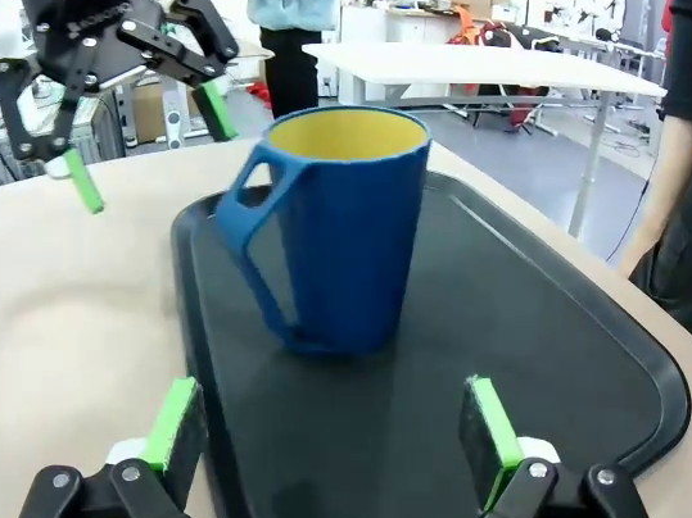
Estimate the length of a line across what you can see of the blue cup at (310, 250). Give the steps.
Real span ≈ 13.3 cm
Opposite edges: (294, 351), (335, 107)
Apparent span = √((335 - 294)² + (351 - 107)²) = 247 px
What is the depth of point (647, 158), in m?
3.17
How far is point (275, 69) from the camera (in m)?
1.65
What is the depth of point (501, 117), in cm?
371.6
